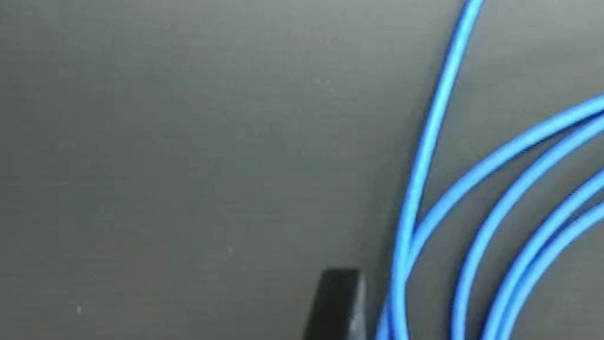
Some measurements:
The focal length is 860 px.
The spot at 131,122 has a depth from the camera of 14.0 inches.
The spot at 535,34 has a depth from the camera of 13.2 inches.
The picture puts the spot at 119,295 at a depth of 14.4 inches.
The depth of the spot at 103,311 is 14.5 inches.
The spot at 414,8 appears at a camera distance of 13.4 inches.
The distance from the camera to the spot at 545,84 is 13.3 inches.
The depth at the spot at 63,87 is 14.1 inches.
